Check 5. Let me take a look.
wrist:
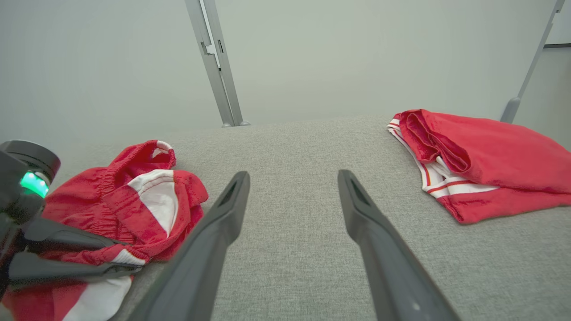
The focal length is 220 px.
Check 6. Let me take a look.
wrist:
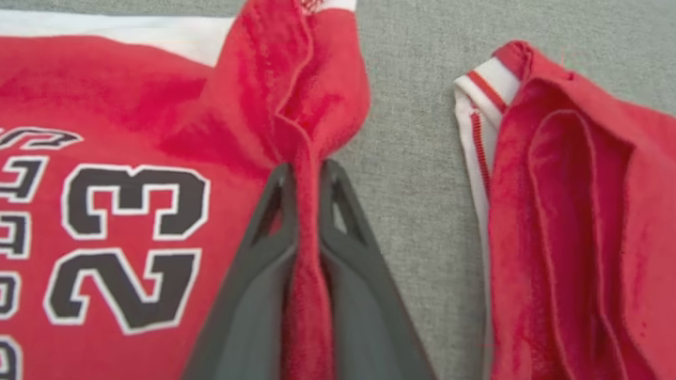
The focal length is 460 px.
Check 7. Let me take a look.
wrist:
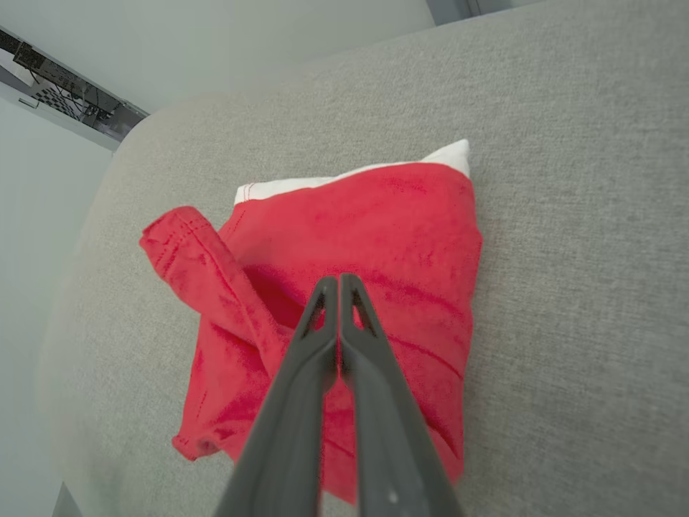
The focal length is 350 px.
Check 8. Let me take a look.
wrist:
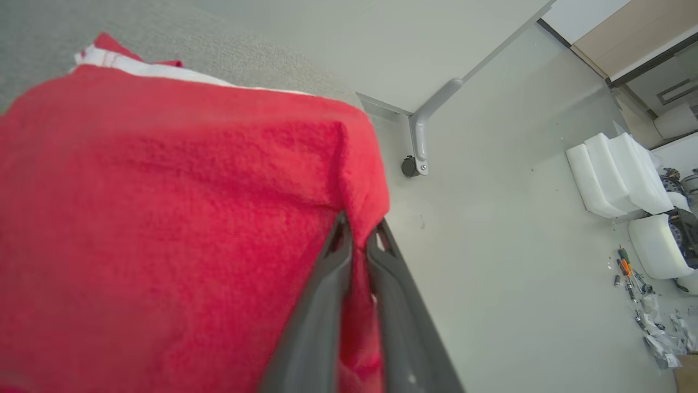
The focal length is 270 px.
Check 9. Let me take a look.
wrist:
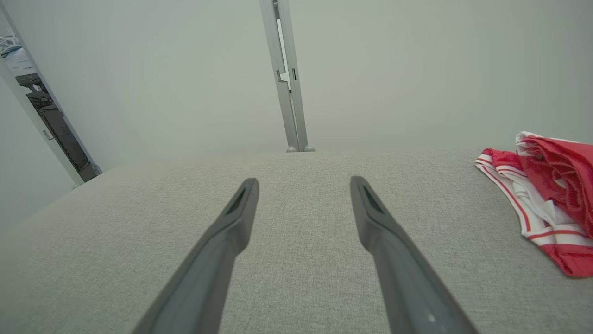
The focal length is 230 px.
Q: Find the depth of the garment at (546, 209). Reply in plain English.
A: The camera is 0.227 m from the garment at (546, 209).
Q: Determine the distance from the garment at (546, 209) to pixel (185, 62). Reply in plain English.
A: 0.925 m
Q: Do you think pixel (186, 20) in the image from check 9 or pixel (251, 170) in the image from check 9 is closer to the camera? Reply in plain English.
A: Pixel (251, 170) in the image from check 9 sits closer.
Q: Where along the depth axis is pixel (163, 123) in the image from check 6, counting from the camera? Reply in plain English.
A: 0.119 m or so.
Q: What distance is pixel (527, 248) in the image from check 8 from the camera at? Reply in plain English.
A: Estimated at 1.009 m.
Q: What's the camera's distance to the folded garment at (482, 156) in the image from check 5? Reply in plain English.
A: About 0.234 m from the camera.
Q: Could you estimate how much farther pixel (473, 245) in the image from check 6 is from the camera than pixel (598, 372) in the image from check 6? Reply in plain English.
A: I'd say 0.039 m.
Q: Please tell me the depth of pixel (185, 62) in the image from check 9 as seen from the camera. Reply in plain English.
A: 0.768 m or so.
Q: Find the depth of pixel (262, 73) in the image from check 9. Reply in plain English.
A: The depth is 0.735 m.
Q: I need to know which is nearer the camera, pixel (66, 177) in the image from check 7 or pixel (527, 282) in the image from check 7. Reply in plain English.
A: pixel (527, 282) in the image from check 7
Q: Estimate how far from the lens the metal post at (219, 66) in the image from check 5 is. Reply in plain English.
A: 0.687 m.
